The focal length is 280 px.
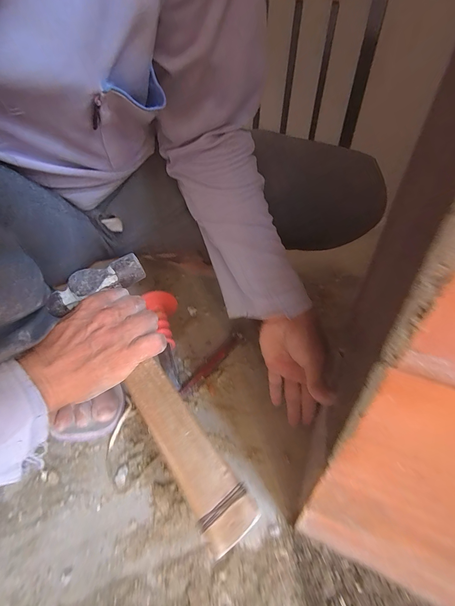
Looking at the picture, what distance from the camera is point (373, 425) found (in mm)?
152

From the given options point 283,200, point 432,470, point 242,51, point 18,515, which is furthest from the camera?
point 283,200

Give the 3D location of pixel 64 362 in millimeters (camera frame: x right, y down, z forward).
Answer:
(-142, 51, 242)

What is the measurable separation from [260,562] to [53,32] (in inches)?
16.51

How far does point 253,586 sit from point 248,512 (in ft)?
0.371

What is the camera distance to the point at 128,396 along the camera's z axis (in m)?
0.387

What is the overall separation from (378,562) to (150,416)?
0.747 ft

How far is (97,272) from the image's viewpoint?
1.053 feet

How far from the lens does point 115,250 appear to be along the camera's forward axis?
39.3 centimetres

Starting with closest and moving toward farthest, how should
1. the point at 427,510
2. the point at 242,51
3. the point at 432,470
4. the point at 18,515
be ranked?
the point at 432,470, the point at 427,510, the point at 242,51, the point at 18,515

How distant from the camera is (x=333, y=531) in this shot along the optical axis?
0.241 metres

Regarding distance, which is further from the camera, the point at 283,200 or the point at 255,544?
the point at 283,200

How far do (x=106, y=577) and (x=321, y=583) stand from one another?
0.627ft

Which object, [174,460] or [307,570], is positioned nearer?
[174,460]

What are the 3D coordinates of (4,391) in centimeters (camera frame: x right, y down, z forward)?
(-17.3, 6.9, 21.6)

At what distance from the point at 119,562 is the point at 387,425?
27.7 cm

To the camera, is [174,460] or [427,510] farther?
[174,460]

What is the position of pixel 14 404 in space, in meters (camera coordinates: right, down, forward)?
(-0.165, 0.079, 0.215)

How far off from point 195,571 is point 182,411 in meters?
0.151

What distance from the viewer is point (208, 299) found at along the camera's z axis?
582 mm

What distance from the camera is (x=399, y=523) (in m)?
0.190

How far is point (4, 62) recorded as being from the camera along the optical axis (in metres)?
0.146

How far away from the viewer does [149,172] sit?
0.366 metres
